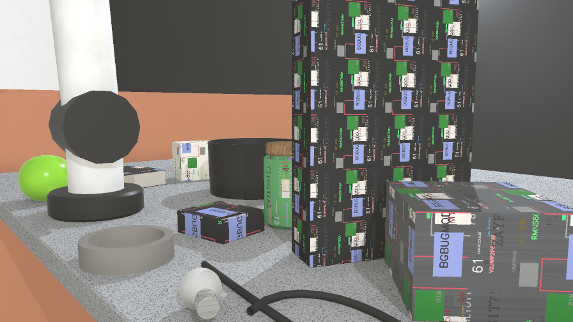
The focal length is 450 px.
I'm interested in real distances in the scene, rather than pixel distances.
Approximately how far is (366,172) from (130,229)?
271 mm

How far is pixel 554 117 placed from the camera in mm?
2537

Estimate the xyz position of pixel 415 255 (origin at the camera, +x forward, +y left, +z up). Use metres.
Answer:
(0.330, -0.094, -0.069)

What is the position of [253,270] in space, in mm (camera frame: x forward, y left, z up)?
(440, 32, -107)

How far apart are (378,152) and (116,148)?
382mm

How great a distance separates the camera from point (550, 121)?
254.5 centimetres

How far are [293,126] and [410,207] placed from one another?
0.17m

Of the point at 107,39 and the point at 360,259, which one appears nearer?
the point at 360,259

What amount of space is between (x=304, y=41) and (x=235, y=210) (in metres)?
0.24

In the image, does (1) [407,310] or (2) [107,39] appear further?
(2) [107,39]

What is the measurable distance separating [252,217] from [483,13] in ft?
8.32

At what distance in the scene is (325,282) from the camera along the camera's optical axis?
1.345ft

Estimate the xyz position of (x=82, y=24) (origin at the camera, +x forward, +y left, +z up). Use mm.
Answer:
(615, 278, 186)

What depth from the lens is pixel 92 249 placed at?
0.43 m

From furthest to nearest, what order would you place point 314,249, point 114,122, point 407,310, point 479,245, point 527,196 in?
point 114,122 → point 314,249 → point 527,196 → point 407,310 → point 479,245

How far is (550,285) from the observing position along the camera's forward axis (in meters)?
0.33

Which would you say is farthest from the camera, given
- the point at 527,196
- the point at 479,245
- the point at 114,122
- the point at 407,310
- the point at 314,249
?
the point at 114,122

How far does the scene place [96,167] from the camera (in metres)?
0.64

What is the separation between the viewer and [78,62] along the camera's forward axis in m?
0.62

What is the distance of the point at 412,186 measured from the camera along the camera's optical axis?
16.75 inches

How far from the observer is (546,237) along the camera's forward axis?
322 millimetres

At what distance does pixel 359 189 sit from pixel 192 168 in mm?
584

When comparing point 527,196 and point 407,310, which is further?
point 527,196
